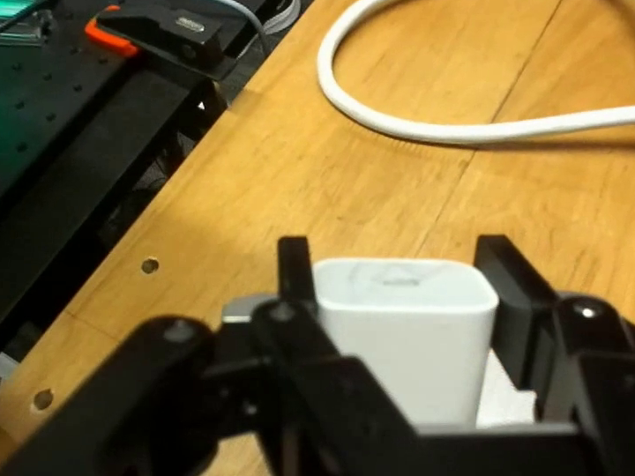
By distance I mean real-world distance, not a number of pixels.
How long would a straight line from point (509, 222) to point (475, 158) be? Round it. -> ~4 centimeters
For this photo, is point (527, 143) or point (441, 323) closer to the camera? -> Point (441, 323)
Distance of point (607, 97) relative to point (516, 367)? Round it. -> ~27 centimeters
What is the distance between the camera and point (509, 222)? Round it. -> ~32 centimeters
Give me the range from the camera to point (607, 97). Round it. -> ~36 centimeters
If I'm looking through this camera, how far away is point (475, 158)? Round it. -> ~35 centimeters
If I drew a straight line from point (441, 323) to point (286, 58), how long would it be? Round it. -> ~30 centimeters
